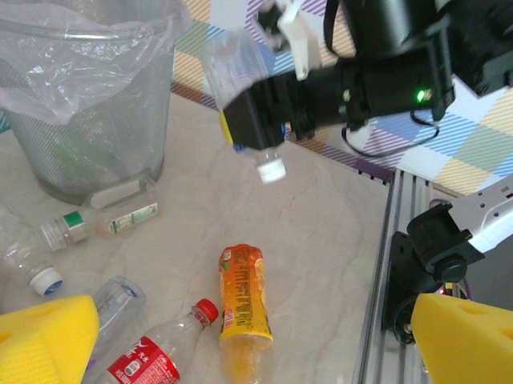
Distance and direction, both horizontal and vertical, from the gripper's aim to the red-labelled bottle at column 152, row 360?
99 mm to the left and 215 mm down in the gripper frame.
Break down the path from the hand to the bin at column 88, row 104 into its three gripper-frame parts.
To get to the bin at column 88, row 104: 182 mm to the left, 9 mm up and 288 mm forward.
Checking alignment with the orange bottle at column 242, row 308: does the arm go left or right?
Pretty sure it's left.
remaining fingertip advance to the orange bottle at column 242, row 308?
Looks like 205 mm.
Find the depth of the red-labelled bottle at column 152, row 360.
Looks like 311 mm.
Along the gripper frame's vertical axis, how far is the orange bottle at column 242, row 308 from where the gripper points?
For the arm to point straight at the orange bottle at column 242, row 308, its up/down shift in the gripper's frame is 212 mm down.
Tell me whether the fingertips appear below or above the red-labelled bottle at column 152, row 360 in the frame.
The fingertips appear above the red-labelled bottle at column 152, row 360 in the frame.
